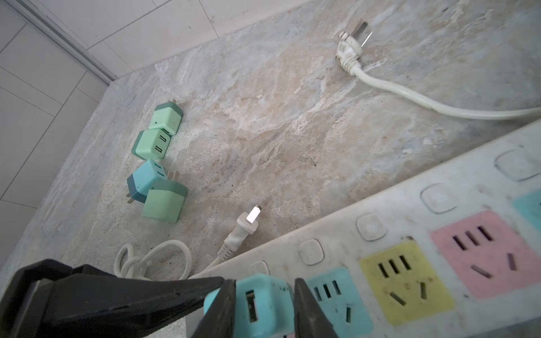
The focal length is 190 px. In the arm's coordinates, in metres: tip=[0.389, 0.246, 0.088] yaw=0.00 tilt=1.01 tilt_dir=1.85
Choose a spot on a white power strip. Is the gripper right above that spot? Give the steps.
White power strip: at (404, 219)
Going straight down, the gripper lands at: (263, 287)
Error right in the image: about 0.078 m
Error up in the image: about 0.037 m
Image right, in the arm's axes = (cos(yaw), sin(yaw)) = (cos(0.00), sin(0.00)) = (1.000, 0.000)
Image up, in the arm's axes = (-sin(yaw), cos(yaw)) = (0.000, 1.000)
Move = error right * image right + error up * image up = 0.078 * (1.000, 0.000) + 0.037 * (0.000, 1.000) = (0.078, 0.037) m
New position = tip + move = (0.389, 0.246) + (0.078, 0.037) = (0.467, 0.283) m
Distance to move = sqrt(0.078^2 + 0.037^2) = 0.086 m
Lined up (within 0.02 m)? 0.086 >= 0.02, so no
